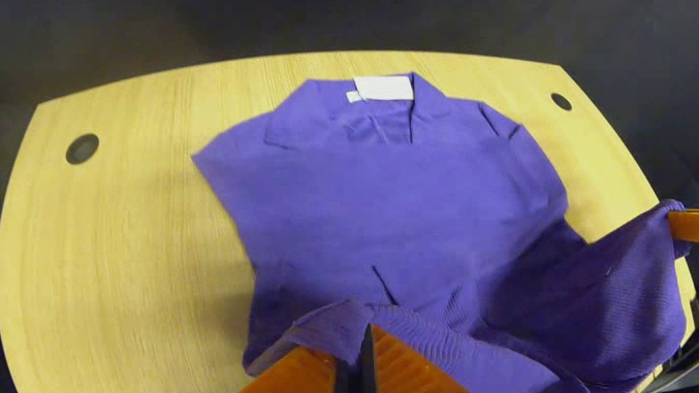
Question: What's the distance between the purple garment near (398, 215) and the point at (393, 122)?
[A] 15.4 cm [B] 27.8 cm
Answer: A

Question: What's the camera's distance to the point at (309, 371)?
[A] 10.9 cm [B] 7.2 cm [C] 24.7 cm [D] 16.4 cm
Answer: A

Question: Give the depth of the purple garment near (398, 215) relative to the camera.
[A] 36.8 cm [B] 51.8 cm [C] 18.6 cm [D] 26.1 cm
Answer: A

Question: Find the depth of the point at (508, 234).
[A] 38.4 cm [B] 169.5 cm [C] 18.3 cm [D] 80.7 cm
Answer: A

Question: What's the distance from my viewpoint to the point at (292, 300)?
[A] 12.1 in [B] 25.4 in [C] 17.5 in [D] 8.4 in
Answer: A

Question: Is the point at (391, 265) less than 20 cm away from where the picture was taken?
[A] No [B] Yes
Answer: A

